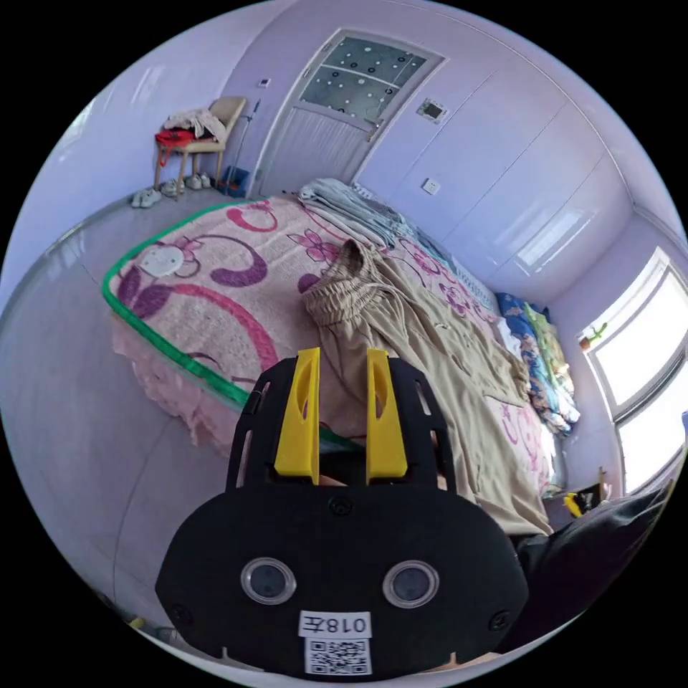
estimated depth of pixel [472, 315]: 49.8in.
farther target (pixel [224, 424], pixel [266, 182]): Pixel [266, 182].
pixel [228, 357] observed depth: 13.2in.
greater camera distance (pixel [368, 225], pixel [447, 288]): Pixel [447, 288].
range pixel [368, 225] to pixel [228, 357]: 34.7in.
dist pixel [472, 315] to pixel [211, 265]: 59.3in.
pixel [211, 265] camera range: 14.8in.
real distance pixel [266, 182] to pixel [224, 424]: 125.1in.
